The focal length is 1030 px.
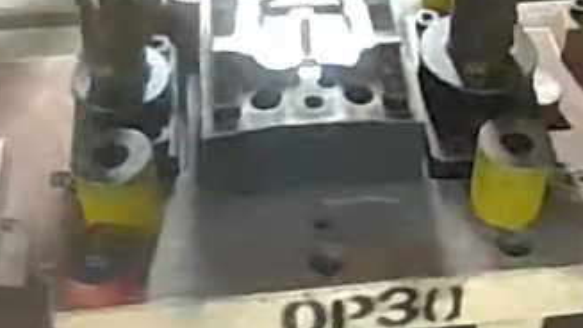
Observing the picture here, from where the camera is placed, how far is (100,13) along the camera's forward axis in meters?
0.562

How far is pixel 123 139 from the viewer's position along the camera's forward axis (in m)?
0.542

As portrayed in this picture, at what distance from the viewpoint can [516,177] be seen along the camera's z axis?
1.821 feet

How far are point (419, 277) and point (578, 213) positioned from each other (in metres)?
0.095

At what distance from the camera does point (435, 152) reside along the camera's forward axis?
600mm

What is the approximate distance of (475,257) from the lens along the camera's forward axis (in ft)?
1.816

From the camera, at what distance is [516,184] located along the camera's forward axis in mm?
555

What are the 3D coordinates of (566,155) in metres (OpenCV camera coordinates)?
(0.203, -0.006, 0.743)

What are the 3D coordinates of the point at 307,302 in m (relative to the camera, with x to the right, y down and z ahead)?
(0.009, 0.073, 0.551)

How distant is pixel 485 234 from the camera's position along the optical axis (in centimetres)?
56.2

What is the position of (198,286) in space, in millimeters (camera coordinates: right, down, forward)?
(-48, 64, 555)

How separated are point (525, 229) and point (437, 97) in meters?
0.106

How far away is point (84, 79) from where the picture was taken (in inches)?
23.98

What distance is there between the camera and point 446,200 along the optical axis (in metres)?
0.573
